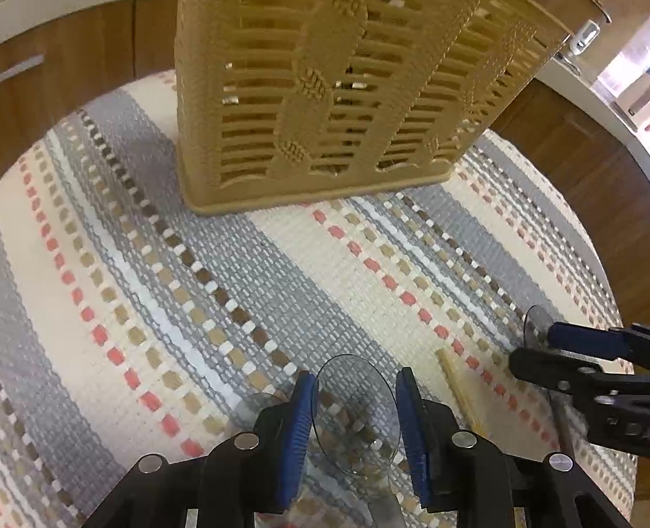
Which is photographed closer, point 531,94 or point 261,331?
point 261,331

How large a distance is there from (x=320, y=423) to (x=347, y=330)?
45 millimetres

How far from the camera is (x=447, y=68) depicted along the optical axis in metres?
0.118

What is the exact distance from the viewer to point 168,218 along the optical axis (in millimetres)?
154

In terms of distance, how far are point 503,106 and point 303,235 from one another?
0.470 feet

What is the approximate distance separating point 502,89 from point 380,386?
17.0 cm

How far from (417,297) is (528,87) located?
490 mm

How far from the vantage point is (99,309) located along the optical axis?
124mm

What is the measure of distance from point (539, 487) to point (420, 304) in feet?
0.400

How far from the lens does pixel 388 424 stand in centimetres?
13.3

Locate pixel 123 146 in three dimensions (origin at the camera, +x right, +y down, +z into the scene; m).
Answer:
(-0.128, -0.077, 0.168)

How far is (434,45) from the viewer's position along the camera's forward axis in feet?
0.340

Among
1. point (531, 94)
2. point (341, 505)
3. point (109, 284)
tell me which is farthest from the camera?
point (531, 94)

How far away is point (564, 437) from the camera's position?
0.148 meters

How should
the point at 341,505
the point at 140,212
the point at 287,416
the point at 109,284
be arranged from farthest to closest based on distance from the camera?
the point at 140,212, the point at 109,284, the point at 341,505, the point at 287,416

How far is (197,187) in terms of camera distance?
146mm

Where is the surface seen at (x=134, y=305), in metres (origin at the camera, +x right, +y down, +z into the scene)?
(-0.088, 0.016, 0.130)

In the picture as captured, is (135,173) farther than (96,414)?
Yes

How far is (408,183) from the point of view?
0.662 ft

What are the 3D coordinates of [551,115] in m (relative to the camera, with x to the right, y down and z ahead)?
(0.424, -0.308, 0.470)

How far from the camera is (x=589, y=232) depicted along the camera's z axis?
70.8 centimetres

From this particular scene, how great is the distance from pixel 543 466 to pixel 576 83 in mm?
620

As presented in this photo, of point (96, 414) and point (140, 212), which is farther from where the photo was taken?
point (140, 212)
